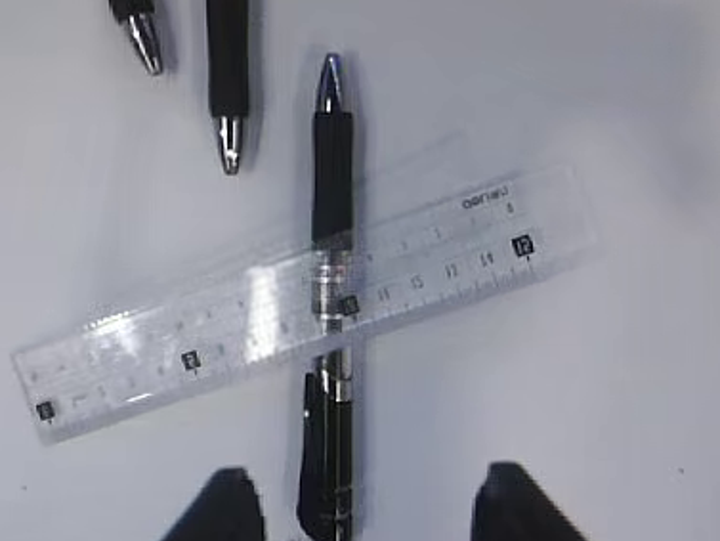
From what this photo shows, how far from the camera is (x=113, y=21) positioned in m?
0.272

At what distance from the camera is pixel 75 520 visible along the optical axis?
0.288 metres

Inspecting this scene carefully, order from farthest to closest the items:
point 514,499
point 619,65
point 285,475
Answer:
point 285,475 > point 619,65 > point 514,499

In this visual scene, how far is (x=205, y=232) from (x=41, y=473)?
0.299 feet

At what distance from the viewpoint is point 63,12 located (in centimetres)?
27.4

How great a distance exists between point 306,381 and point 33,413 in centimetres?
8.7

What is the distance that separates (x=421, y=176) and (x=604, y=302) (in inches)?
2.45

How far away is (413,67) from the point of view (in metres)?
0.262

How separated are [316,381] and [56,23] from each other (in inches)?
5.02

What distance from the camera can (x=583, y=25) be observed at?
255 mm

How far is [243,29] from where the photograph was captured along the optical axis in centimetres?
26.1

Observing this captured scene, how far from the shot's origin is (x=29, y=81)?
0.910ft

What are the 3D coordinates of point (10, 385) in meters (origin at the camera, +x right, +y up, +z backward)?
(-0.106, -0.035, -0.286)

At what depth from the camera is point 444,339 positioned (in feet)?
0.878

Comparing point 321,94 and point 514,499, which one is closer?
point 514,499

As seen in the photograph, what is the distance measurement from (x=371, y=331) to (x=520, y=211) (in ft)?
0.184

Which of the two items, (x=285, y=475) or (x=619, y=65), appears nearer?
(x=619, y=65)

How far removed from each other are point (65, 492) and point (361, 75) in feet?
0.505

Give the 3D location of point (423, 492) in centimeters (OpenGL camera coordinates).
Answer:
(1.8, -6.5, -27.3)

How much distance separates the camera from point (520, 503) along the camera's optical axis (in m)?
0.103

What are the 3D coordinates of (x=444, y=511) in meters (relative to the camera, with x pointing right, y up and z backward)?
(0.025, -0.070, -0.272)

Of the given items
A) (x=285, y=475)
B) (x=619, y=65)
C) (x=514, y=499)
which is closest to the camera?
(x=514, y=499)

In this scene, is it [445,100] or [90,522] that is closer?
[445,100]
